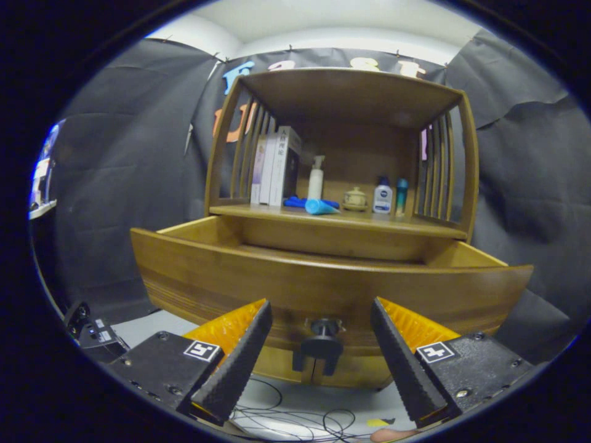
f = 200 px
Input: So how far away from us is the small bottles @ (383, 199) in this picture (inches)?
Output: 23.2 inches.
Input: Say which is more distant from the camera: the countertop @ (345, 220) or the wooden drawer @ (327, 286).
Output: The countertop.
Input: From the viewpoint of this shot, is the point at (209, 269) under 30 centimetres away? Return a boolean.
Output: True
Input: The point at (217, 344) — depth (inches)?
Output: 3.1 inches.
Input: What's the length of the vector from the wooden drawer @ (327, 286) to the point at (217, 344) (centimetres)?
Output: 9.8 centimetres.
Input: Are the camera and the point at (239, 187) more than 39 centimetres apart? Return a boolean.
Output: True
